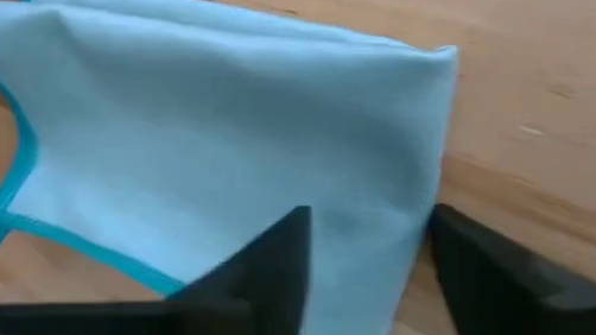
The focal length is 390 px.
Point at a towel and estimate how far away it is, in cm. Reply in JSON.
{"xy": [211, 114], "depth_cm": 13.1}
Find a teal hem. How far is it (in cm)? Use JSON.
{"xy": [1, 221], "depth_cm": 17.3}
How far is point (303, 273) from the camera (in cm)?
9.0
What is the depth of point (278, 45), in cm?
11.2
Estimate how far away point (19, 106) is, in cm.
16.4
